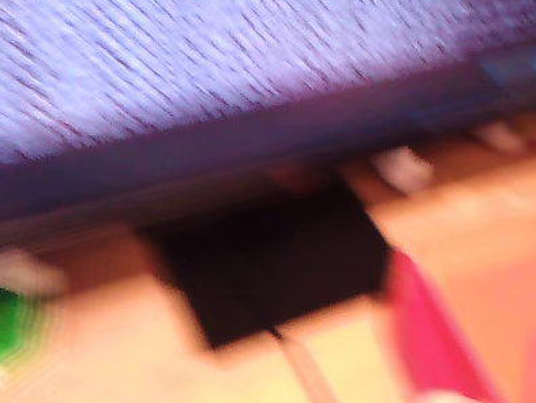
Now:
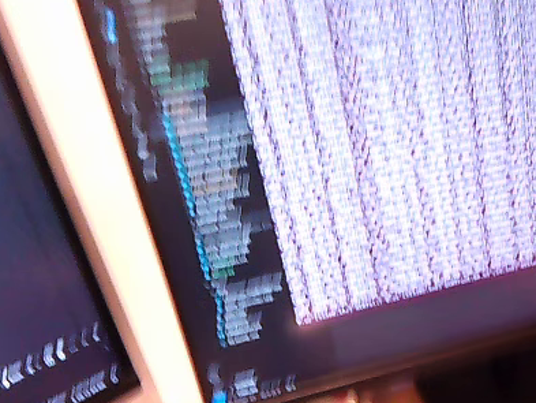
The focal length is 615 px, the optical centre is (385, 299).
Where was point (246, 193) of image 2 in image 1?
out of view
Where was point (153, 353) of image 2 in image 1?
out of view
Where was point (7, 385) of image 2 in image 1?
out of view
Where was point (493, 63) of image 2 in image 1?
out of view
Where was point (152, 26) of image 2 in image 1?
out of view
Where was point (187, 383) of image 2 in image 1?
out of view
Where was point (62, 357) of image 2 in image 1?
out of view
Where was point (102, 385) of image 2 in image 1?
out of view
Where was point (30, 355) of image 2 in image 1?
out of view
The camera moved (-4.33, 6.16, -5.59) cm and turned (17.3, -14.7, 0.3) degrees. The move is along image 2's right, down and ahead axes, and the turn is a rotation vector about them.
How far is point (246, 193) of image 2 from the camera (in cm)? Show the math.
In image 1: out of view, so can't triangulate
Depth by eye ≈ 40.7 cm
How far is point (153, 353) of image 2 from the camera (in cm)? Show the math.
In image 1: out of view, so can't triangulate
Depth by eye ≈ 54.1 cm
